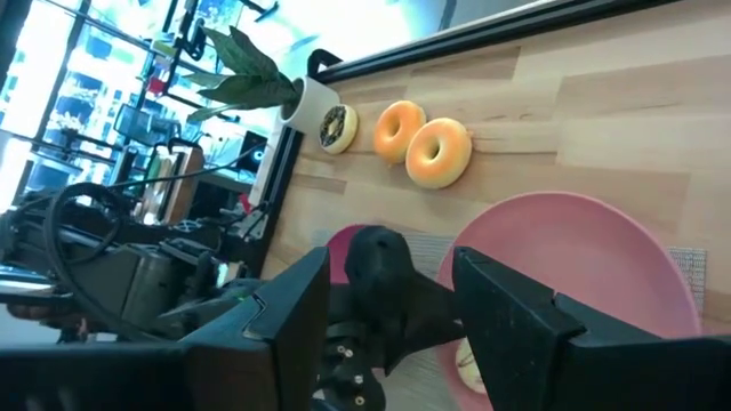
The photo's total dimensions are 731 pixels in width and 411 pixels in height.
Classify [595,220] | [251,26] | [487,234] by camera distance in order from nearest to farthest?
[595,220] → [487,234] → [251,26]

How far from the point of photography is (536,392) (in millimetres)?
67

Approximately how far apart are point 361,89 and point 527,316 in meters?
0.600

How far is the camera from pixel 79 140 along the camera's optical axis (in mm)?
3658

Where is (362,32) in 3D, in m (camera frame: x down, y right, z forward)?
(-1.157, -0.002, 2.509)

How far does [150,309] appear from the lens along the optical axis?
26.9cm

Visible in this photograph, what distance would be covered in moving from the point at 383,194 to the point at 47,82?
4.441 meters

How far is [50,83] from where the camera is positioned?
11.614 feet

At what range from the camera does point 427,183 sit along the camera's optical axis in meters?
0.416

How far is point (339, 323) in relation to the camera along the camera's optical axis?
27.0 centimetres

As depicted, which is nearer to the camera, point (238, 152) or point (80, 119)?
point (238, 152)

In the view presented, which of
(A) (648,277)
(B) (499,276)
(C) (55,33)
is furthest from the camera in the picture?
(C) (55,33)

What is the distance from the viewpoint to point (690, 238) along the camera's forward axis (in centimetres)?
24.4

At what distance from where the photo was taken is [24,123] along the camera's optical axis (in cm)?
347.5

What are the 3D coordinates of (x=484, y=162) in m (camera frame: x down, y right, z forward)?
(-0.043, 0.128, 0.389)

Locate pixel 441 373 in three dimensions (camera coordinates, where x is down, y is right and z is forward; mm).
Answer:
(166, 77, 361)

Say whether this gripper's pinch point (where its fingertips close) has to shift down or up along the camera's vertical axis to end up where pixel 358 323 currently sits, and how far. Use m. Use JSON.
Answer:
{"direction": "down", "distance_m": 0.069}

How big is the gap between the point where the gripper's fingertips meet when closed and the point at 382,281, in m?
0.123

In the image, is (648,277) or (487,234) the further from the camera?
(487,234)

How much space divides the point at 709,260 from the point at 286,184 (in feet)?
2.095

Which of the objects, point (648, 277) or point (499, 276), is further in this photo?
point (648, 277)

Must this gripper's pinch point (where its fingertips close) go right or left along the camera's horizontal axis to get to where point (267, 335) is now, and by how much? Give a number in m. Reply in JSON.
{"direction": "left", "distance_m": 0.026}

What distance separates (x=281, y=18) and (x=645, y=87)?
4.235 metres

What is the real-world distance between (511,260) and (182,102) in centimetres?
425.3

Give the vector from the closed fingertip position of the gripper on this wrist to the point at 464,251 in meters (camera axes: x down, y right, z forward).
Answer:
(-0.005, 0.017, -0.008)

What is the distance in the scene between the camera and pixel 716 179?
241mm

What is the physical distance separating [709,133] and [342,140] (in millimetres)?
434
